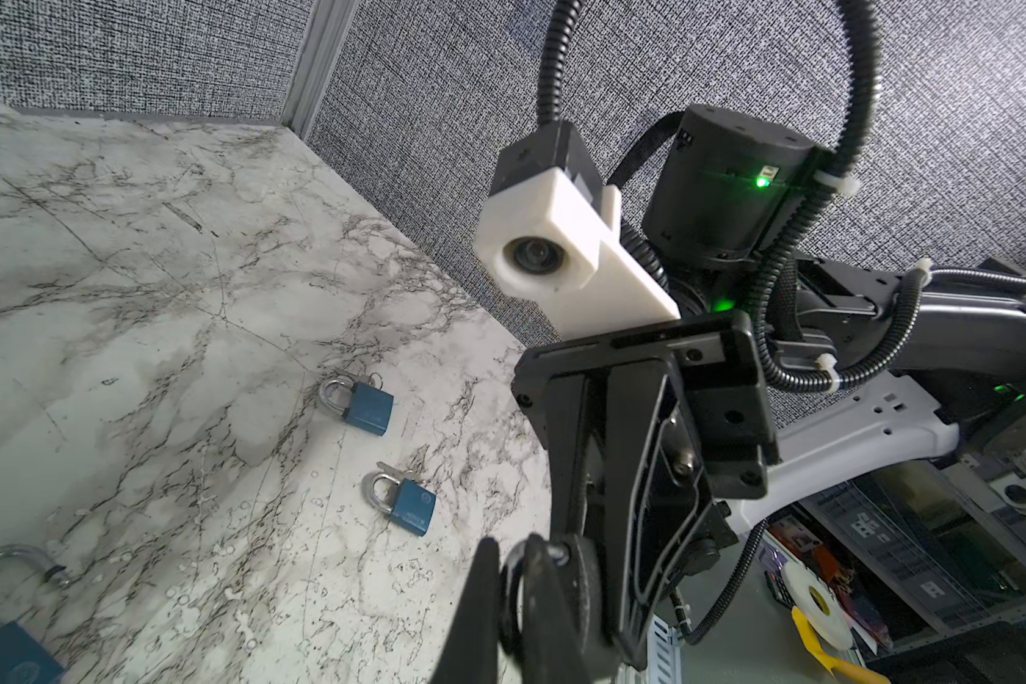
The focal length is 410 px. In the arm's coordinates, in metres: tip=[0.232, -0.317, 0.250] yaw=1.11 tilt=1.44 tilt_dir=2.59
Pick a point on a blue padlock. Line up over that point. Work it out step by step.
Blue padlock: pixel (368, 410)
Where the gripper would land: (503, 564)
Error right in the image: about 0.007 m, after correcting for the viewing angle (in raw pixels, the point is left of the landing spot)
Error up in the image: about 0.231 m
Image right, in the arm's axes = (cos(yaw), sin(yaw)) = (cos(1.11), sin(1.11)) = (0.445, 0.896)
Image up, in the arm's axes = (-sin(yaw), cos(yaw)) = (-0.896, 0.445)
Move = error right * image right + error up * image up = 0.007 * (0.445, 0.896) + 0.231 * (-0.896, 0.445) = (-0.204, 0.109) m
Goal = tip + move = (0.232, -0.317) + (-0.204, 0.109) = (0.028, -0.208) m
Distance to move = sqrt((-0.204)^2 + 0.109^2) = 0.231 m
Lined up already (within 0.02 m)? 0.231 >= 0.02, so no
